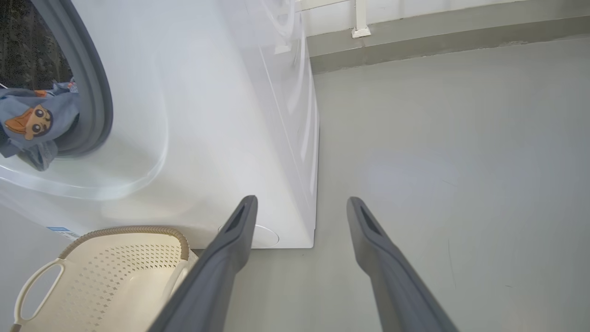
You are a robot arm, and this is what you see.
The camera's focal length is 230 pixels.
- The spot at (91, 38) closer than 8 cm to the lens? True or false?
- False
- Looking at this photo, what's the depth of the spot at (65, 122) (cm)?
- Around 24.2 cm
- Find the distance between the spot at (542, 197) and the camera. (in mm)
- Around 396 mm
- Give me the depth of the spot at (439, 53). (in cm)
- Around 86.8 cm
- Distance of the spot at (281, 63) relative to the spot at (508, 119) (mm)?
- Around 610 mm
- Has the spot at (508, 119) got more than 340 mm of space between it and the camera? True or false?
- True
